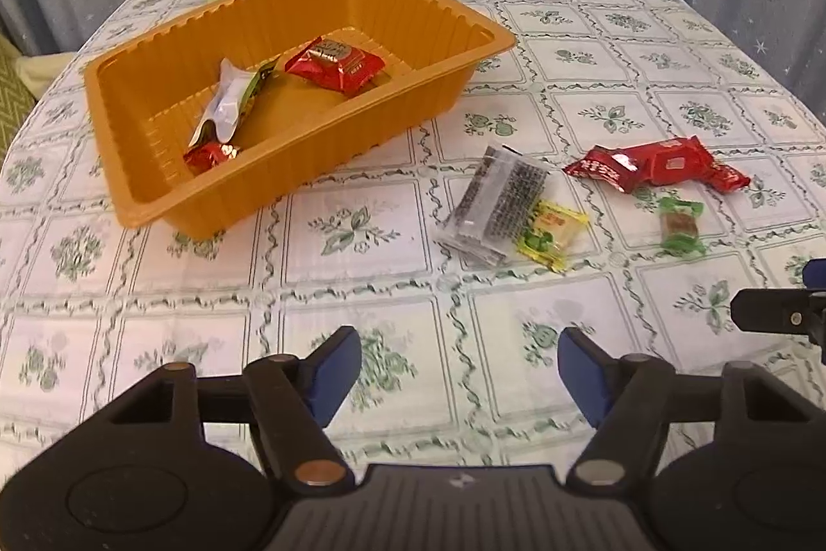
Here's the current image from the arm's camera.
1. As a shutter curtain closes across the frame starting from the right, which is hidden last, the yellow candy at [551, 231] or the green candy at [681, 224]?
the yellow candy
2. From which side of the photo should a sideways-moving cover start so that the green candy at [681, 224] stays visible longer than the red snack pack, right or left?
left
3. Trimming the picture strip by strip from its top, does the red snack pack survive longer than the green candy at [681, 224]?
no
4. Because of the yellow candy at [551, 231], which side of the frame is the safe lane, right or left?
left
5. In a Cartesian frame with y pointing up over the image, would subtracting the y of the red snack pack from the y of the green candy at [681, 224] give a negative or positive number?
negative
